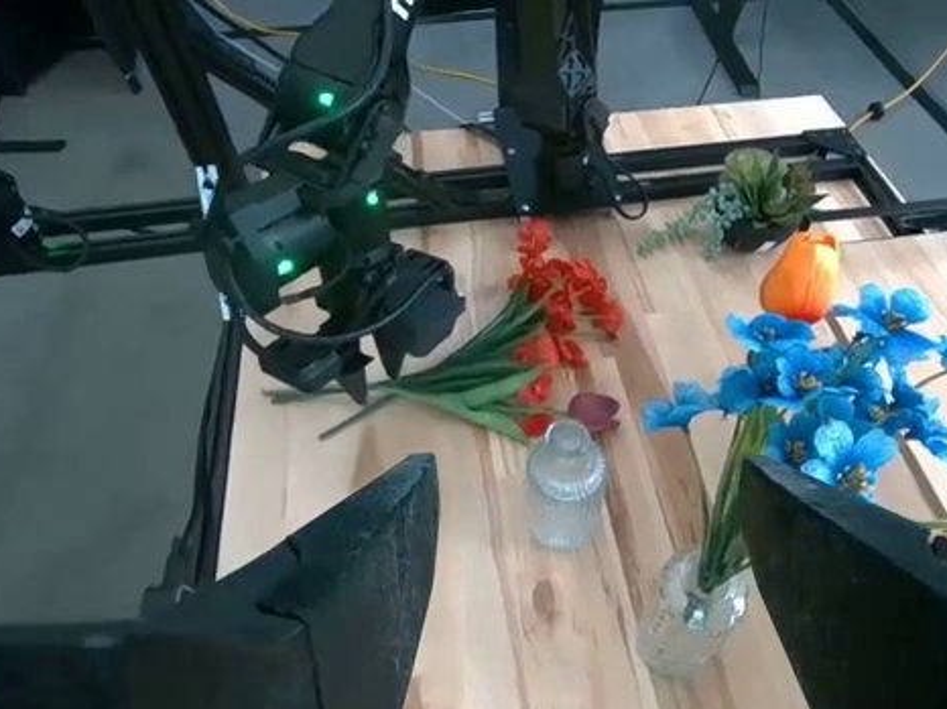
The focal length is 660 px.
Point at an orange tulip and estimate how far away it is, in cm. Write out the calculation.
Location: (797, 291)
Edges: (773, 266), (835, 283)
Size in pixels = sqrt((835 - 773)**2 + (283 - 266)**2) = 64 px
Actual size ~ 2.8 cm
Distance from the camera = focal length * actual size / size in pixels = 660 * 2.8 / 64 = 28.9 cm
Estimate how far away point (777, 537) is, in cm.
9.1
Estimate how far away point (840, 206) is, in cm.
77.1
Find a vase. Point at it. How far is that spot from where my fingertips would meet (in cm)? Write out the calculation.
Where the fingertips would meet: at (603, 476), depth ~ 10.9 cm
Vase: at (689, 622), depth ~ 39.3 cm
Forward = object depth - fingertip depth = 39.3 - 10.9 = 28.4 cm
Right of the fingertips ~ 7.9 cm
Down from the fingertips ~ 13.6 cm
Straight-line distance = sqrt(forward**2 + right**2 + down**2) = sqrt(28.4**2 + 7.9**2 + 13.6**2) = 32.5 cm
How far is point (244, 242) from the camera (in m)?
0.402
